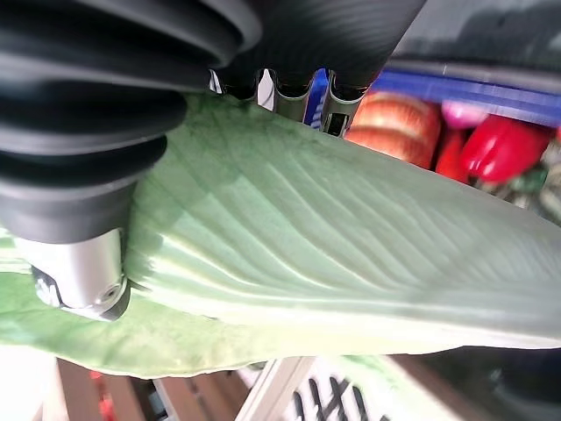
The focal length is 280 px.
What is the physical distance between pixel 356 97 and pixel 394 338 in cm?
9.6

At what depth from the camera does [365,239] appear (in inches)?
3.45

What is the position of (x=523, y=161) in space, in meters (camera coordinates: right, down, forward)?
(0.317, -0.074, 0.344)

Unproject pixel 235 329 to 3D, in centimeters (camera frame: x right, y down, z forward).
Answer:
(-1.3, 4.4, 11.6)

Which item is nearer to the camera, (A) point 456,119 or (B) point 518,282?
(B) point 518,282

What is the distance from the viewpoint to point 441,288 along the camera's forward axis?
3.67 inches

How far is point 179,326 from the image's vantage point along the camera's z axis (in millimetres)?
112

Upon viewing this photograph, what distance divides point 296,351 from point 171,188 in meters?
0.086

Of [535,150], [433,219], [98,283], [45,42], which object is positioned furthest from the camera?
[535,150]

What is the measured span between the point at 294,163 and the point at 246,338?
0.074 m

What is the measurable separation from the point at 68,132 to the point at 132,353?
91 millimetres

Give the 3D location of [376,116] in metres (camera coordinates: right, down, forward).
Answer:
(0.160, -0.155, 0.409)

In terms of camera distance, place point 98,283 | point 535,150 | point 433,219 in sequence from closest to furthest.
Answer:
1. point 98,283
2. point 433,219
3. point 535,150

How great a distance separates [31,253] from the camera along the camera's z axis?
6.3cm

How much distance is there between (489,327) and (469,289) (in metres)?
0.016

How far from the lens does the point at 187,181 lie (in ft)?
0.260

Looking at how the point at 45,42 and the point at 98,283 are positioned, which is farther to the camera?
the point at 98,283

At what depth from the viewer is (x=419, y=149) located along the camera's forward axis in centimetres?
38.5

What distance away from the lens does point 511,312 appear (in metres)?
0.096

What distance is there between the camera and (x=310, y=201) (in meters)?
0.085

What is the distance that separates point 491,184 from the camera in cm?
37.8
